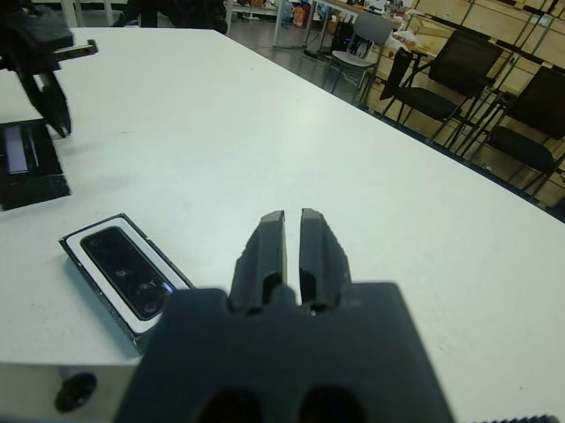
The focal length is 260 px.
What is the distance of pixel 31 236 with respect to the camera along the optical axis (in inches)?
8.25

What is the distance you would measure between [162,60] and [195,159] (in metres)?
0.347

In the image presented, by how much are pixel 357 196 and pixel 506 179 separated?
7.002 ft

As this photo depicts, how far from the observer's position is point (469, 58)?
68.62 inches

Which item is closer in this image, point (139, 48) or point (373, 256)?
point (373, 256)

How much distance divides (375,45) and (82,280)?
2.602m

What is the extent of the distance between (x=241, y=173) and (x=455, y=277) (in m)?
0.274

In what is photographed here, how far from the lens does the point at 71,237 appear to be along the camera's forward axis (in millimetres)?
193

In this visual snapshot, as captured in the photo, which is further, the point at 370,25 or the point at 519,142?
the point at 370,25

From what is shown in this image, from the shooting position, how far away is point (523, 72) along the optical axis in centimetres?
165.9

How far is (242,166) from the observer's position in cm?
33.7

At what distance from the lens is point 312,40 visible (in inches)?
134.87

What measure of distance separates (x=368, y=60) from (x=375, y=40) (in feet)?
0.614

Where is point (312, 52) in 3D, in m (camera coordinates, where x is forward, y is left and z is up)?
(3.135, -0.258, 2.089)

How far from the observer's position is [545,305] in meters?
0.284

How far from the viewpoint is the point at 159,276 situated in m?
0.187

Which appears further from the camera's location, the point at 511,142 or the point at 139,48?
the point at 511,142

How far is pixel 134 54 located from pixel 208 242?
20.00 inches

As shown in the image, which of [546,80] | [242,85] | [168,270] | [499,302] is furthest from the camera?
[546,80]

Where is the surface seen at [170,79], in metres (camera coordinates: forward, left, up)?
(0.468, 0.216, 0.263)

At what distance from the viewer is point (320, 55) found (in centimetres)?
308.4

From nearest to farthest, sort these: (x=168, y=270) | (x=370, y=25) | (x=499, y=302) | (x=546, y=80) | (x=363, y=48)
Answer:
1. (x=168, y=270)
2. (x=499, y=302)
3. (x=546, y=80)
4. (x=370, y=25)
5. (x=363, y=48)

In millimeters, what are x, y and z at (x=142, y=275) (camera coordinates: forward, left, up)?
(185, 105, -35)
